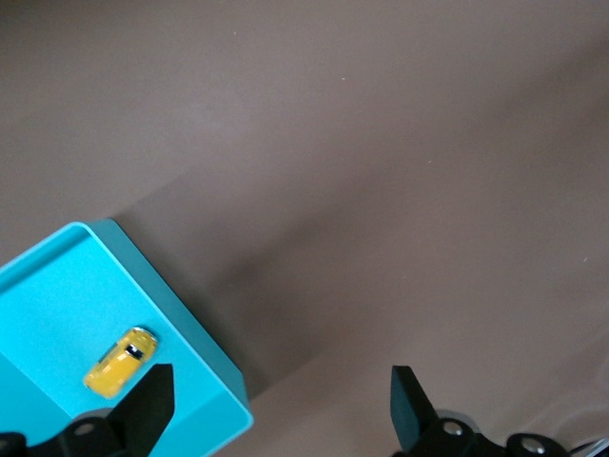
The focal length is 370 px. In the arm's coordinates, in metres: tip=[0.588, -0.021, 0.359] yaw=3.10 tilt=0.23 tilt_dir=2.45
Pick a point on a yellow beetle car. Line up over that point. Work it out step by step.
Yellow beetle car: at (126, 357)
Where the gripper would land: (252, 221)
Error right in the image ≈ -0.176 m
Error up in the image ≈ -0.163 m
Image right, in the arm's axes = (cos(yaw), sin(yaw)) = (cos(3.10), sin(3.10)) = (-0.999, 0.042)
Image up, in the arm's axes = (-sin(yaw), cos(yaw)) = (-0.042, -0.999)
Move = error right · image right + error up · image up = -0.176 · (-0.999, 0.042) + (-0.163) · (-0.042, -0.999) = (0.183, 0.155) m
Target = tip + move = (0.588, -0.021) + (0.183, 0.155) = (0.771, 0.134) m
Distance to move = √(0.183² + 0.155²) = 0.240 m
Lined up to begin with (within 0.02 m)? 0.240 ≥ 0.02, so no
